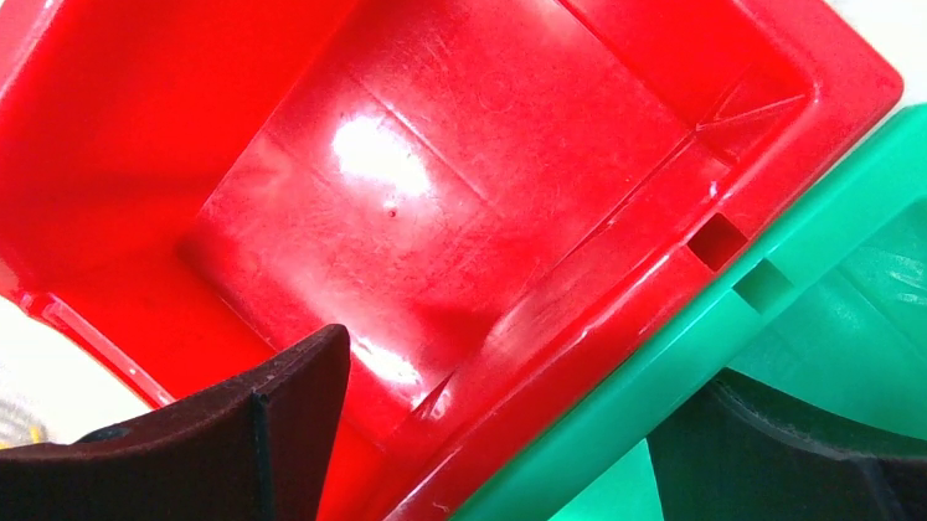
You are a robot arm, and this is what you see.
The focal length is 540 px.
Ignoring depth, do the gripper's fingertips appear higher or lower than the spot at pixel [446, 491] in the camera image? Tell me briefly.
In the camera image, the gripper's fingertips appear higher than the spot at pixel [446, 491].
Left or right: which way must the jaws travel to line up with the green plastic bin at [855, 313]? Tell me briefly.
Looks like right.
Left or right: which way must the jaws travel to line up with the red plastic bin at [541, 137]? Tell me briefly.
Looks like right.
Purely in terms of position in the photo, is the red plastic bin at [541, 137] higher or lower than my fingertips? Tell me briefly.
In the photo, the red plastic bin at [541, 137] appears higher than the fingertips.
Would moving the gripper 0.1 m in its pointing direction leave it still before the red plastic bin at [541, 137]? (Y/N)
N
